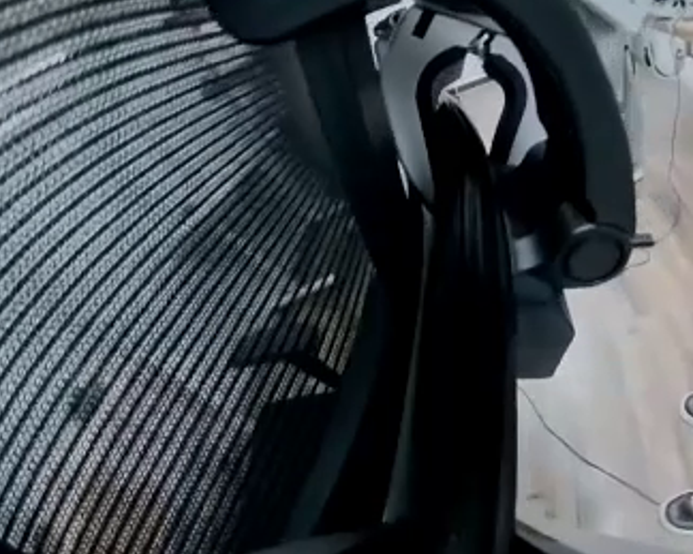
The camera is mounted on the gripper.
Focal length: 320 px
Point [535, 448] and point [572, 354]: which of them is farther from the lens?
Point [572, 354] is the farther one.
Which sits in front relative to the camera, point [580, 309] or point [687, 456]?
Point [687, 456] is the nearer one.
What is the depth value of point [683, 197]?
The camera is 36.1 in from point [683, 197].
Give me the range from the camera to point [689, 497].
That's 13.4 in.
